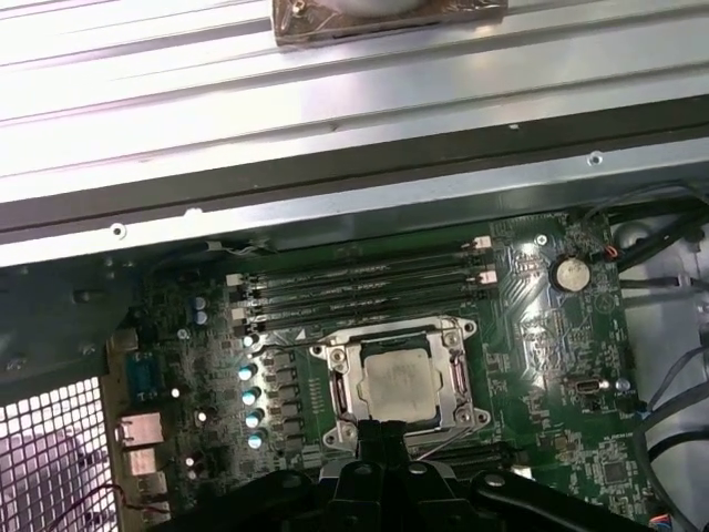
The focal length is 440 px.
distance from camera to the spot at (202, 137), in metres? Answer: 0.304 m.
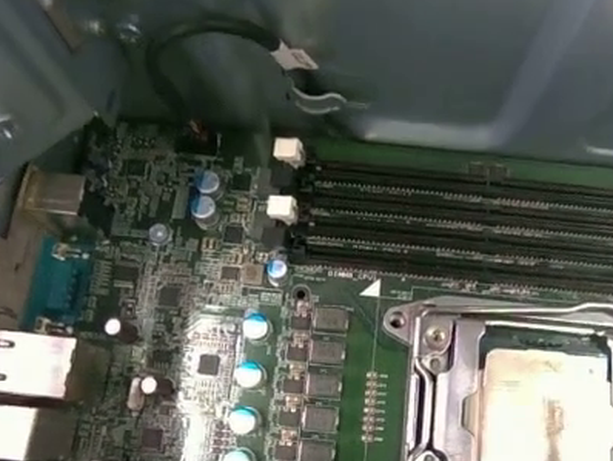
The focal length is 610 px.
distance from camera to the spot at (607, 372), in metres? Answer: 0.182 m.
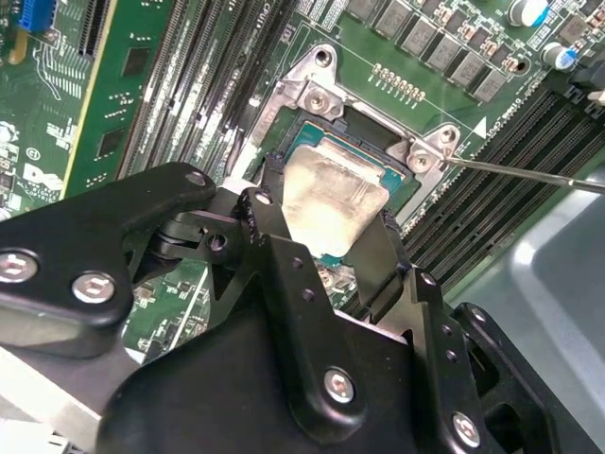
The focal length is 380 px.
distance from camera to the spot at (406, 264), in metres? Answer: 0.127 m.
